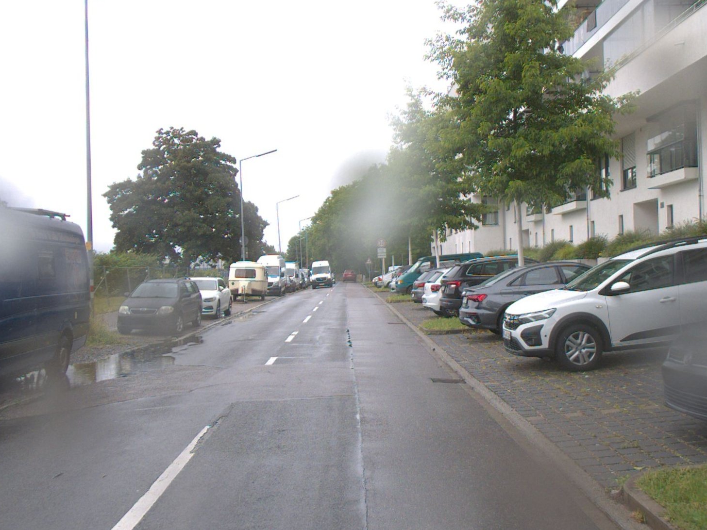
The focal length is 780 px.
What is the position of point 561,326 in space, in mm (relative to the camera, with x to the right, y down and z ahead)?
(2882, 812, 10839)

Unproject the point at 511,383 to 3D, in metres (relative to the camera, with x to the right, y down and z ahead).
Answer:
(2.15, 1.54, 10.67)

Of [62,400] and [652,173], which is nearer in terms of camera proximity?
[62,400]

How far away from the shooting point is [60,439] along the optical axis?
25.4ft

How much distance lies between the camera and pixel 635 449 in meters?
6.59

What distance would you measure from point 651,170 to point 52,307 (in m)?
25.9

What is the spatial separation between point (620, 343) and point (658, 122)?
73.9ft

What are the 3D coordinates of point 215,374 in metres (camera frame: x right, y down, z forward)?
(-2.23, 1.69, 12.66)

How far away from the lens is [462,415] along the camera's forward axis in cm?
859

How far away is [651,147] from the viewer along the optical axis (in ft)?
104

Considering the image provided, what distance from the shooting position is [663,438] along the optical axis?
22.2ft

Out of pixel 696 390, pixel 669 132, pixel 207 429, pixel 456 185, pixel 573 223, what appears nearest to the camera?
pixel 696 390

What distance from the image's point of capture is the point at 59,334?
42.7 feet

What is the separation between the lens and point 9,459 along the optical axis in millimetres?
7218

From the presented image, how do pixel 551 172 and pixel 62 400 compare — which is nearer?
pixel 62 400

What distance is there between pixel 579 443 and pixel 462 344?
31.4ft

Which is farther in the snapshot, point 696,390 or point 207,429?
point 207,429

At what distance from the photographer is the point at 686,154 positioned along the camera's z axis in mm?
30878

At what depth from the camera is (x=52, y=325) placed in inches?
502

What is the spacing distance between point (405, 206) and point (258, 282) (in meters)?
11.9

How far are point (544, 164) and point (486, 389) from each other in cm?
1110

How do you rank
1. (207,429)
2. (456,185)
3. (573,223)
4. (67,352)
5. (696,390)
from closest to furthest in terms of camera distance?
(696,390) → (207,429) → (67,352) → (456,185) → (573,223)

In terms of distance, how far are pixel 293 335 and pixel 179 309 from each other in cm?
388
